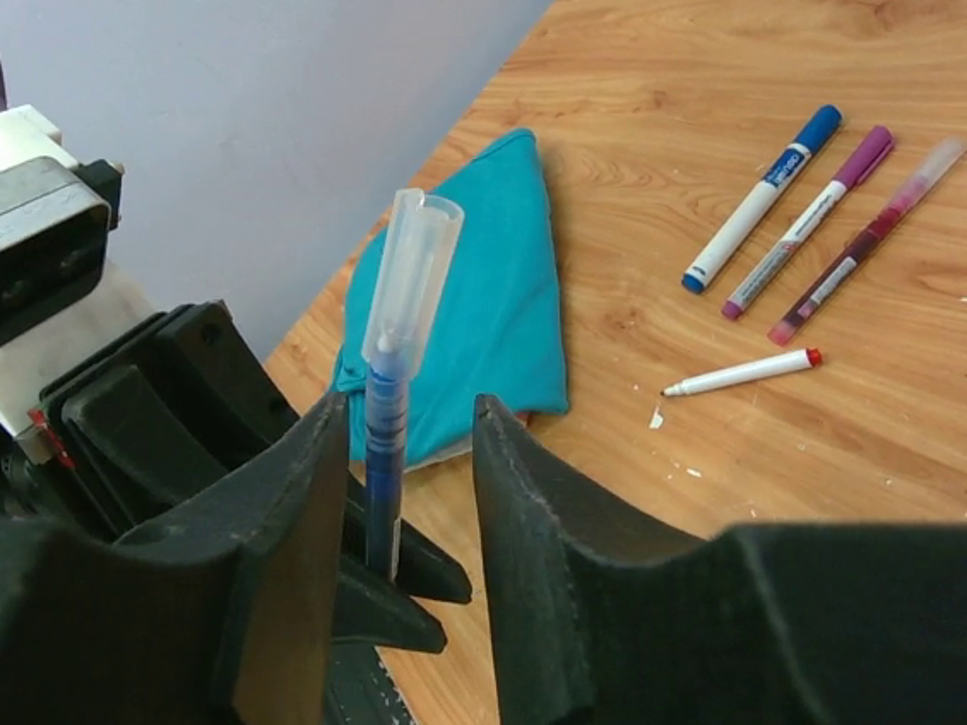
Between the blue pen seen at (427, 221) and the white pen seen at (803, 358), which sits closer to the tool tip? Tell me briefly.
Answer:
Closer one's the blue pen.
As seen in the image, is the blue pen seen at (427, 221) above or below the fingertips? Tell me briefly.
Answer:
The blue pen seen at (427, 221) appears above the fingertips in the image.
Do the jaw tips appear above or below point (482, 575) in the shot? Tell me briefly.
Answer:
In the shot, the jaw tips are above point (482, 575).
